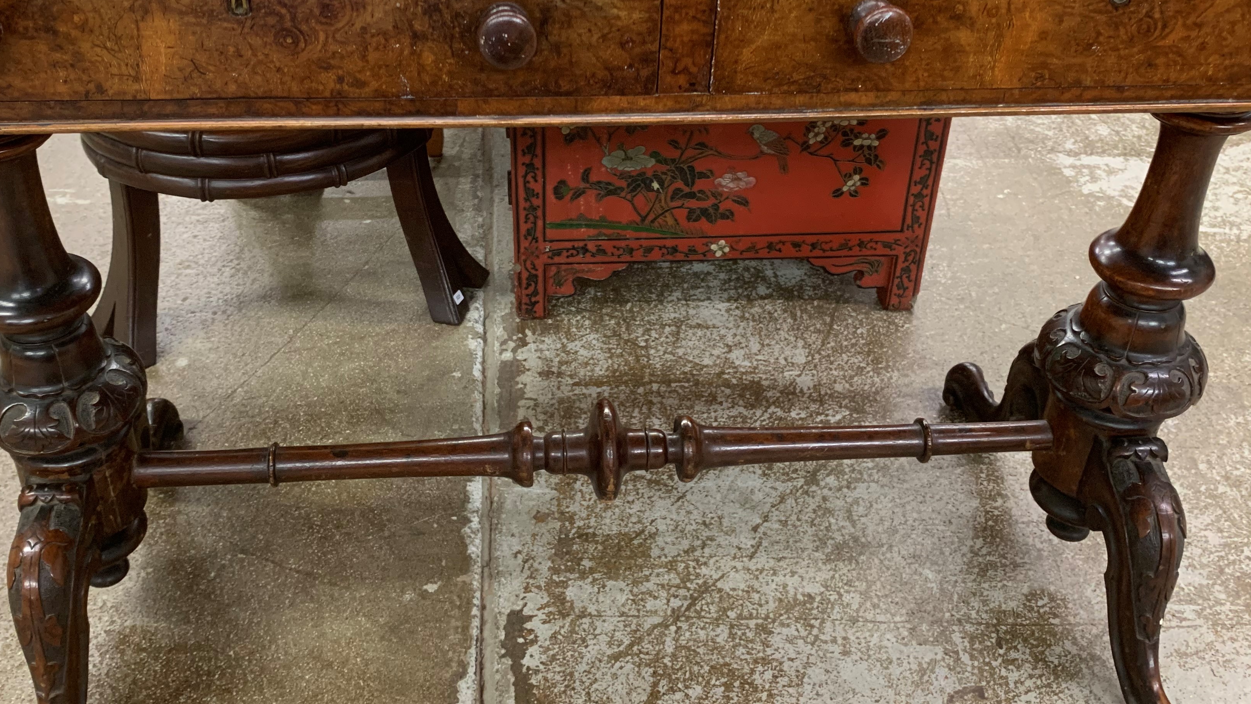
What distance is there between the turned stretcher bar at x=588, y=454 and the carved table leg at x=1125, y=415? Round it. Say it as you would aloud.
Sixteen inches

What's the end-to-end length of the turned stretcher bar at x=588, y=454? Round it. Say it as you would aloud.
Twenty-eight inches

